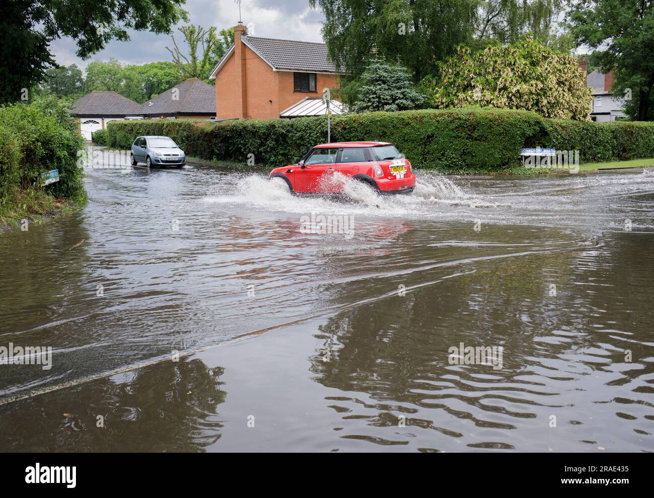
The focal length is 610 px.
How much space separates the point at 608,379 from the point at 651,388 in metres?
0.29

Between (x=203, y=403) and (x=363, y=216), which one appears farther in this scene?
(x=363, y=216)

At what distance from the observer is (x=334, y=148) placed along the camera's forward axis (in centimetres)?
1593

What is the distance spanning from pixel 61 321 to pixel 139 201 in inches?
472

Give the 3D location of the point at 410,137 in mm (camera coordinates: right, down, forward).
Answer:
(3639, -4870, 26719)

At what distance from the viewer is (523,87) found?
28359 mm

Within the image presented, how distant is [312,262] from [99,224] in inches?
260

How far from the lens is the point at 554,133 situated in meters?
27.6

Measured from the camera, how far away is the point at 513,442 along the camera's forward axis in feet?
12.2

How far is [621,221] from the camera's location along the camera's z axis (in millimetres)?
12773

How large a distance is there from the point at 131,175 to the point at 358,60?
13698 millimetres

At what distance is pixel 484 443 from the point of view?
3691 millimetres

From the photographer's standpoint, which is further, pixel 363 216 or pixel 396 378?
pixel 363 216

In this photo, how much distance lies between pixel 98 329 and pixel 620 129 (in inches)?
1307

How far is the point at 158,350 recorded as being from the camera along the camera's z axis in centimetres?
541

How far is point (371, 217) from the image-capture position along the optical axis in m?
13.8

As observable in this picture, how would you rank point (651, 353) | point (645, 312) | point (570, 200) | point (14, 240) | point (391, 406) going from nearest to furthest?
point (391, 406) < point (651, 353) < point (645, 312) < point (14, 240) < point (570, 200)

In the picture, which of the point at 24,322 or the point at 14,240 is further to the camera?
the point at 14,240

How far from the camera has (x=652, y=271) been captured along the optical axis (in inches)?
320

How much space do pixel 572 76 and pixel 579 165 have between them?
16.0 ft

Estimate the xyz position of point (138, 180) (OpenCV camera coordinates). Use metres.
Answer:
(-7.81, -2.85, 25.34)

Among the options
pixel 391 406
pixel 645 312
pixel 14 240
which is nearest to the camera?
pixel 391 406

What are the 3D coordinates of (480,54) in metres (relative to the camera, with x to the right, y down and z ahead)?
(7.56, -9.62, 30.16)
